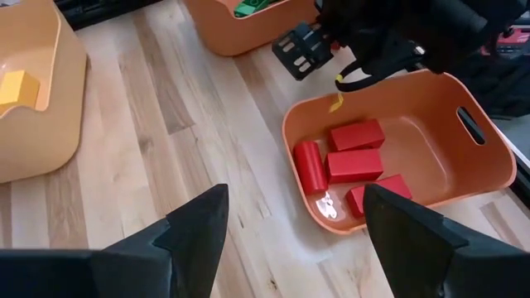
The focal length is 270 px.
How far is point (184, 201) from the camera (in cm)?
33.9
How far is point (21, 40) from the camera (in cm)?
42.9
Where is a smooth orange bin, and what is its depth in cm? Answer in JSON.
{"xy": [451, 169], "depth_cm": 31.8}
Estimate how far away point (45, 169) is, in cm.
34.5
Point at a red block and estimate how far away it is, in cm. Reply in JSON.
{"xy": [359, 136], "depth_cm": 32.5}
